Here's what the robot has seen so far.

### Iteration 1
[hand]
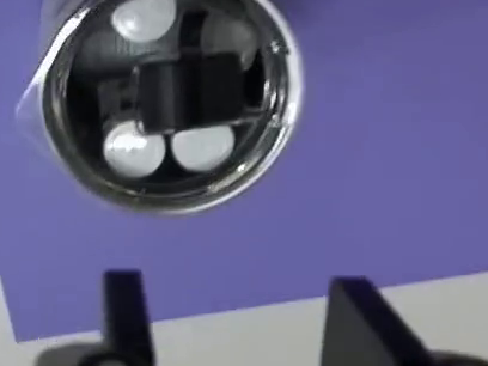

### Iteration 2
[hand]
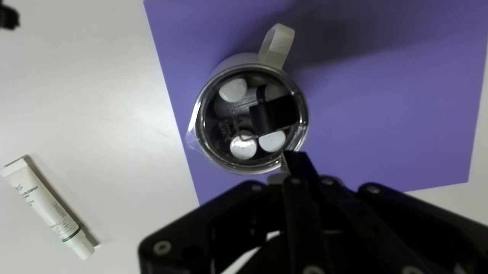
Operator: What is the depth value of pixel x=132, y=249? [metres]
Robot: 0.375
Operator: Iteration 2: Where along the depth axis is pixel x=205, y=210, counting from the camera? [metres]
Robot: 0.104
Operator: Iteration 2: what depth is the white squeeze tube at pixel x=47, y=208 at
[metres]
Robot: 0.328
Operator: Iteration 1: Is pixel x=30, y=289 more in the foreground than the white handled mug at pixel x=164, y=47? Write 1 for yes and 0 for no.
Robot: 0
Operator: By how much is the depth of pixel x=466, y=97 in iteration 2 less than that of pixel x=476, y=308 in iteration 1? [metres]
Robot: 0.179
